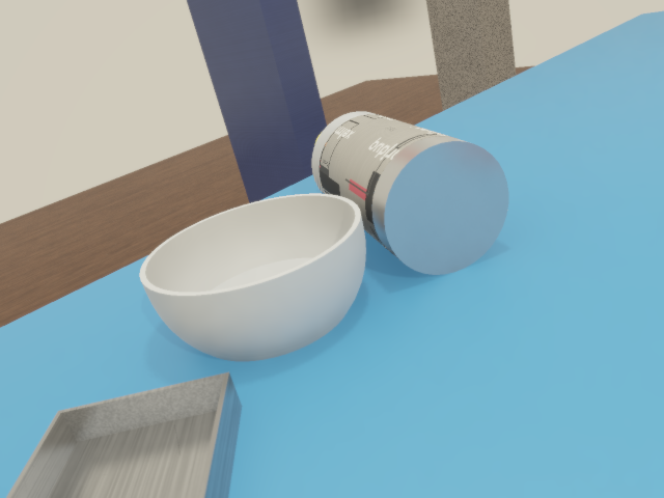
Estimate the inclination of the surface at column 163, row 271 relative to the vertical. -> 4 deg
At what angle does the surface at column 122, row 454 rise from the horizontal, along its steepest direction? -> 0 deg
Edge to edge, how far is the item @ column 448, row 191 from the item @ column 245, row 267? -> 0.5 cm
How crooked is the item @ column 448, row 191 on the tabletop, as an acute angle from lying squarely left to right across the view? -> 72 deg
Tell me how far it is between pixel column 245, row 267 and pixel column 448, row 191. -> 11.9 cm
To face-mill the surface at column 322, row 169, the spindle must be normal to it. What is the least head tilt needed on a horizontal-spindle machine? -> 15 deg
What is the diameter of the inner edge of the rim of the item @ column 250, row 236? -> 9.8 cm
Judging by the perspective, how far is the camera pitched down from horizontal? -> 23 deg
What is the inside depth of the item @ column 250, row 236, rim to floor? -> 3.3 cm
